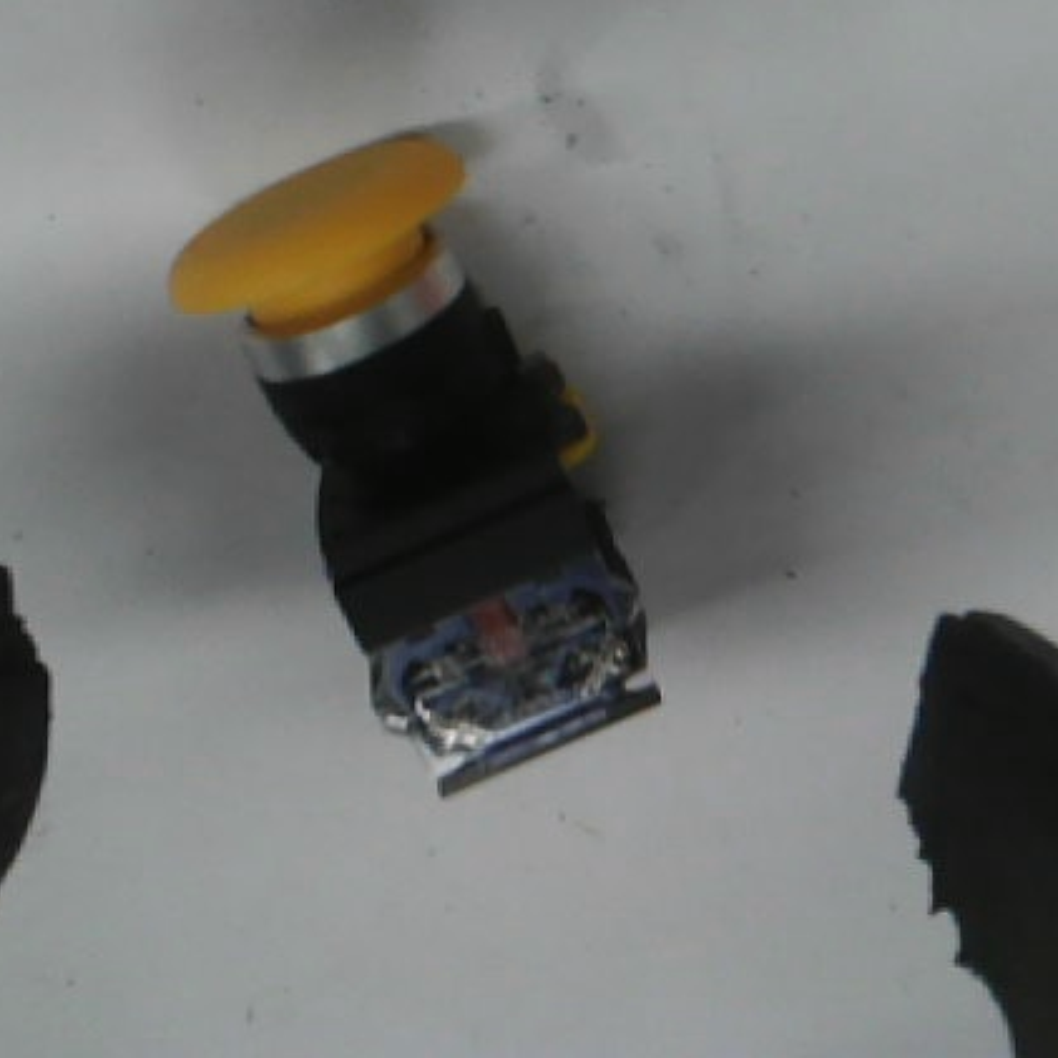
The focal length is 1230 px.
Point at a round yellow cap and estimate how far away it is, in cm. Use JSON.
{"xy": [317, 247], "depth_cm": 13.5}
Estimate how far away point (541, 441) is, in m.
0.148
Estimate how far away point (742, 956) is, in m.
0.203
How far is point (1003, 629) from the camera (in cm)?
9.0
